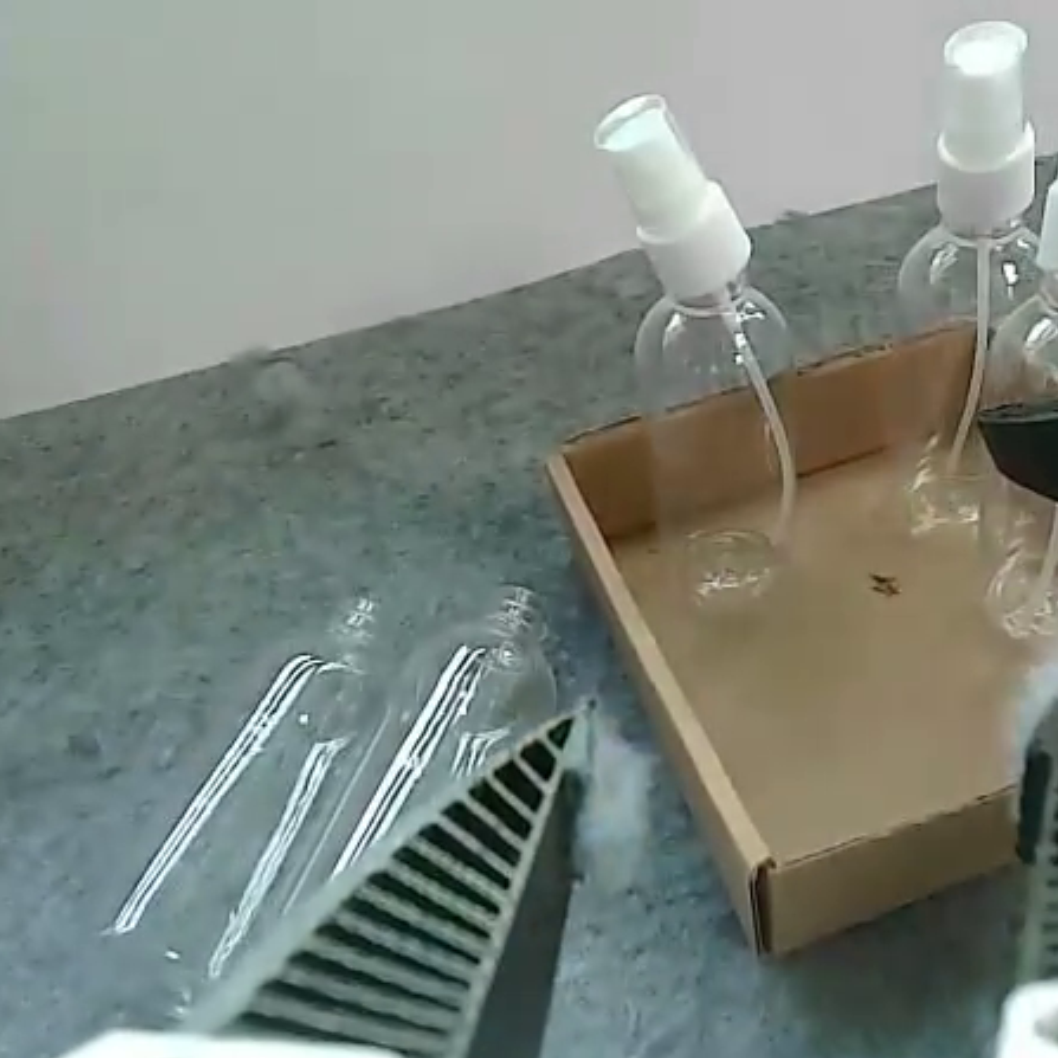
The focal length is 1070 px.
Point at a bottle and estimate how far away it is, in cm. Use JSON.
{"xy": [711, 342], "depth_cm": 26.4}
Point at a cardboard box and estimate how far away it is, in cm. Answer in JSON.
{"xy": [831, 723], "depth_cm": 29.0}
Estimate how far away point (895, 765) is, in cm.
27.8
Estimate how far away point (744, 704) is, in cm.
29.8
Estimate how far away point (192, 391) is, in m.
0.441
